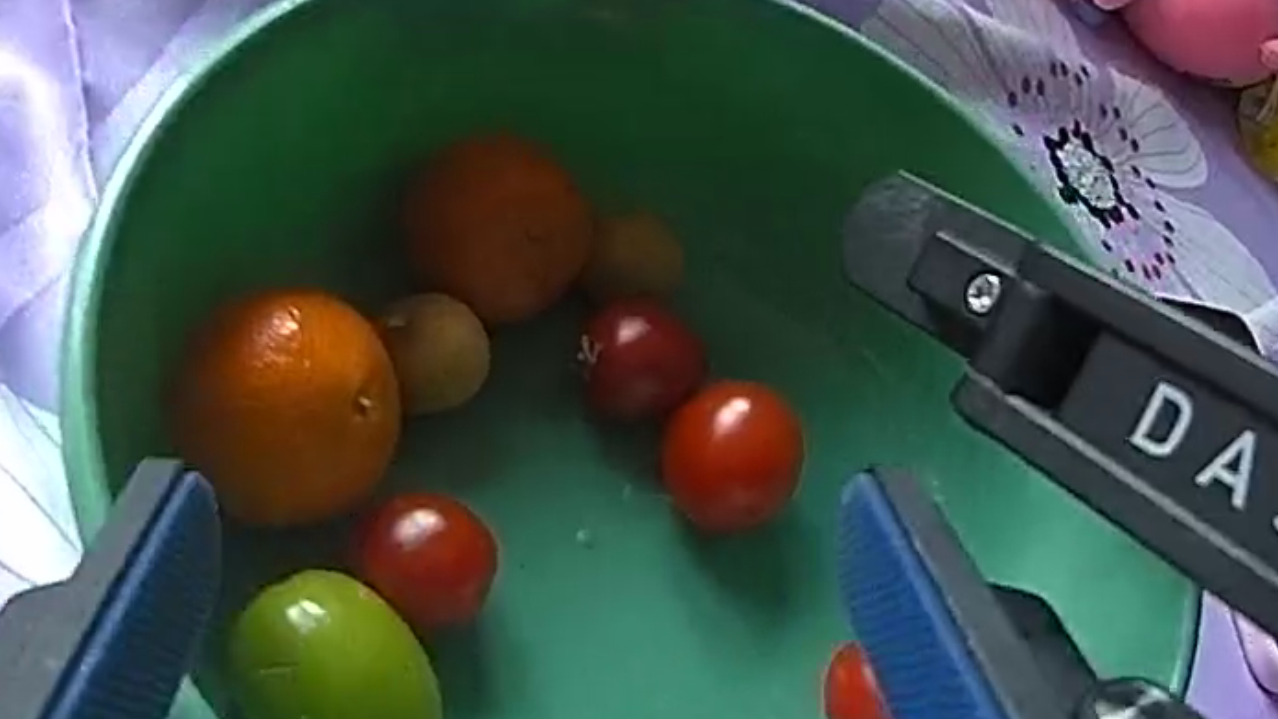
Coming at the red tomato near (736, 440) from the side opposite the orange near (285, 407): is that the right or left in the camera image?
Answer:
right
Because of the orange near (285, 407), which side of the frame is the safe lane, right or left?
Answer:
right
If the screen darkens row by row starting at the bottom, which of the red tomato near (736, 440) or the green fruit near (337, 697) goes dark first?
Answer:
the green fruit
Starting at the red tomato near (736, 440) in the picture, which direction, right or left, leads horizontally to the green fruit near (337, 697)?
Answer:
left
